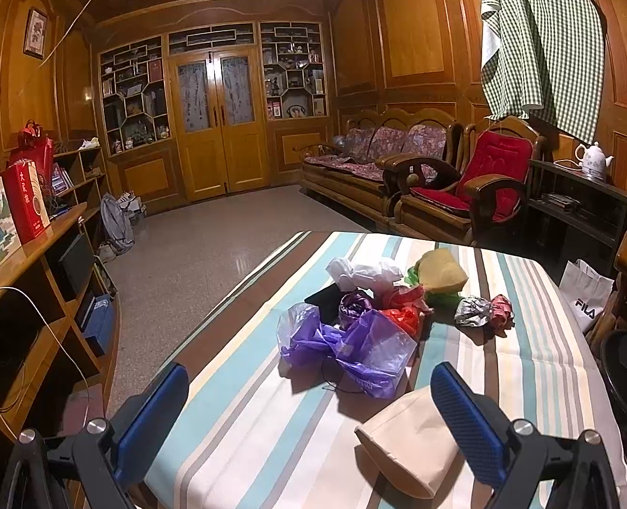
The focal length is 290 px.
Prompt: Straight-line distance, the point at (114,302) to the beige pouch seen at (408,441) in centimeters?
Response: 187.4 cm

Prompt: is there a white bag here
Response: yes

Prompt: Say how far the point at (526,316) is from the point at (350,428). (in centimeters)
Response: 33.1 cm

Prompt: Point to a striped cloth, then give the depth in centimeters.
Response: (260,441), 23.3 cm

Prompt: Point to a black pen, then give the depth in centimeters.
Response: I'd need a view that shows the black pen, and this one doesn't.

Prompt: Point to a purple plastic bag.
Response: (356,345)

